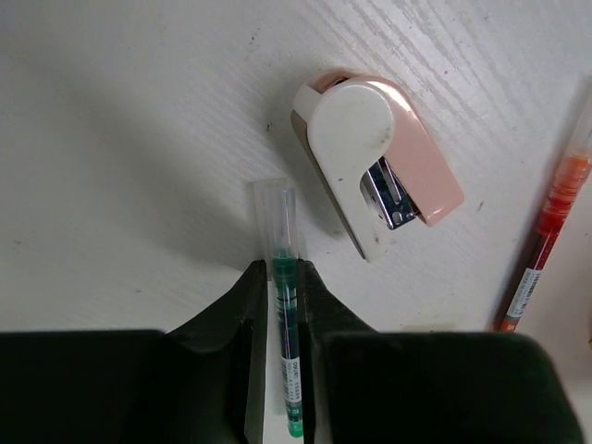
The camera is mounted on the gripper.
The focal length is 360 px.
**Question:** Checking: how far is pixel (490, 224) from my camera right now, in inches?
**Answer:** 6.2

**Question:** Depth estimate for pixel (15, 240), please. (in inches)
**Answer:** 4.9

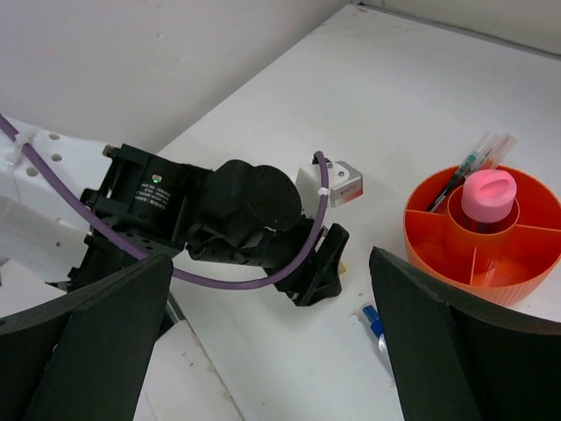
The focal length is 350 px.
**Question:** Checking: how far is pixel (329, 30) from my camera right now, in inches?
**Answer:** 30.9

**Question:** Depth estimate for pixel (86, 132), please. (in inches)
**Answer:** 26.7

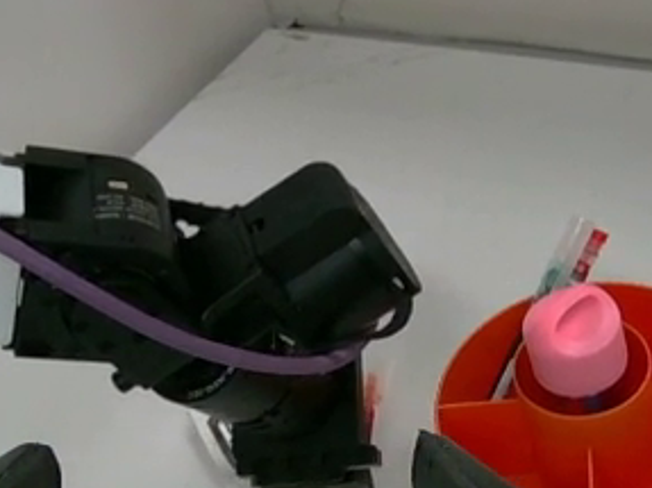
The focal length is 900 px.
**Question:** Checking: how far is pixel (525, 291) from my camera right now, in inches?
**Answer:** 24.4

**Question:** Depth estimate for pixel (650, 405), please. (in inches)
**Answer:** 16.1

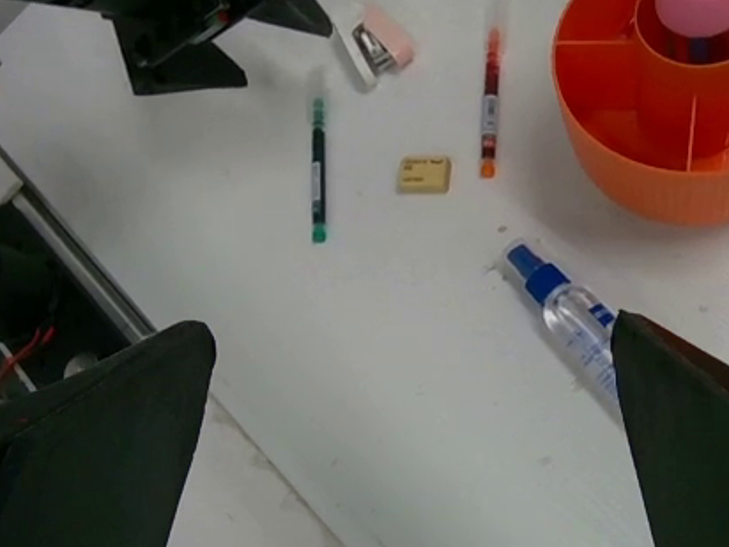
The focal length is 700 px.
**Question:** Checking: how far is pixel (551, 370) from my camera right now, in inches?
**Answer:** 15.8

**Question:** Depth estimate for pixel (537, 500), please. (in inches)
**Answer:** 15.1

